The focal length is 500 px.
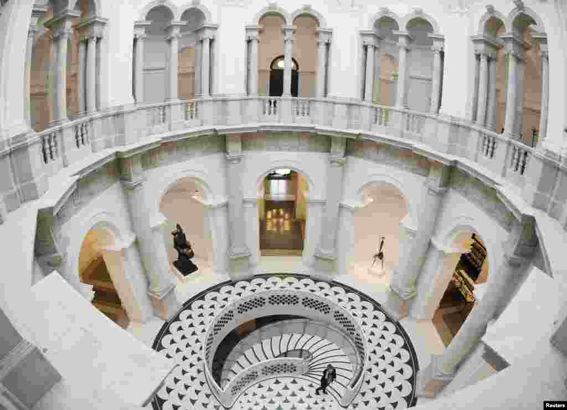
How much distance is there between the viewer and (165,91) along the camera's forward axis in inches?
786

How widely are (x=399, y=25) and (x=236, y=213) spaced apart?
8.58m

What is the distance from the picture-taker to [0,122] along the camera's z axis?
30.0 ft

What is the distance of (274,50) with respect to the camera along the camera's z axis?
2416 cm

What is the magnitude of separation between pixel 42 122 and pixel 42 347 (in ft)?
58.8

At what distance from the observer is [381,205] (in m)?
20.5

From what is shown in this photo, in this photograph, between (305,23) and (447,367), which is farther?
(305,23)

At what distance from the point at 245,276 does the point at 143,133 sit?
6853mm

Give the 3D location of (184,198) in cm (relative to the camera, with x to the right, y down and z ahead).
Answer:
(-416, -26, 2091)

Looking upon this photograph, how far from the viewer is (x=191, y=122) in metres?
16.5

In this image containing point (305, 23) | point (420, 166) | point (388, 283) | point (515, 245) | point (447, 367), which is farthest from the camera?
point (305, 23)

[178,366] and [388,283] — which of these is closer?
[178,366]

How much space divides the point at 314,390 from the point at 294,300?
363 centimetres

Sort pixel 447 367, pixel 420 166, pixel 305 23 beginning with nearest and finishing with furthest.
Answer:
1. pixel 447 367
2. pixel 420 166
3. pixel 305 23

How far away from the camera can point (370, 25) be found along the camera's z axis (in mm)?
16703

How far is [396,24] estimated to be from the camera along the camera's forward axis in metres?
17.8

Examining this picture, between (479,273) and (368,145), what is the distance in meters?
7.05

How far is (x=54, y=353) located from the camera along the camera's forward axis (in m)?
5.45

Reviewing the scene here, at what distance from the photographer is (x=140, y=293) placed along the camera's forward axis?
16.4m

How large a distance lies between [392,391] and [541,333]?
8.72m

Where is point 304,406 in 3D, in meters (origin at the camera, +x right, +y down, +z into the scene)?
(0.62, 5.86, 14.41)

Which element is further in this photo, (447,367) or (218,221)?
(218,221)

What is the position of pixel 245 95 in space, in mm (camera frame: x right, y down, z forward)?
(-1320, -3816, 17281)
